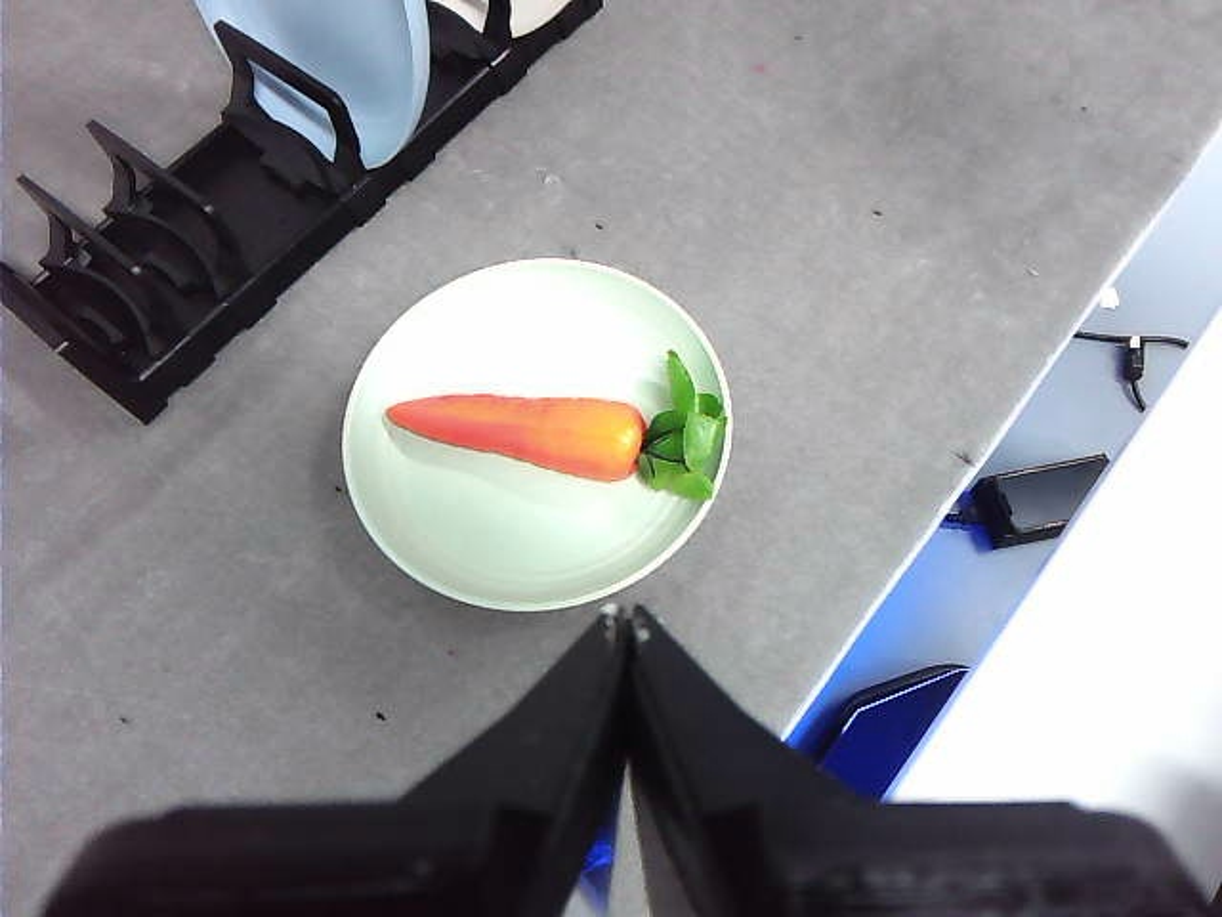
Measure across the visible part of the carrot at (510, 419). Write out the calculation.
True span ≈ 12.7 cm
Endpoints: (414, 399), (640, 447)
Span in pixels = √((640 − 414)² + (447 − 399)²) = 231 px
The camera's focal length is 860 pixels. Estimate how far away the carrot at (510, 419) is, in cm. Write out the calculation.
Distance = focal length × true span ÷ span in pixels = 860 × 12.7 ÷ 231 = 47.3 cm
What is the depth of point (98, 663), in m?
0.431
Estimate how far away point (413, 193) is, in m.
0.541
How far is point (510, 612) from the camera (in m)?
0.431
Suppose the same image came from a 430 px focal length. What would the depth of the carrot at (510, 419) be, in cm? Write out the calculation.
Distance = focal length × true span ÷ span in pixels = 430 × 12.7 ÷ 231 = 23.6 cm
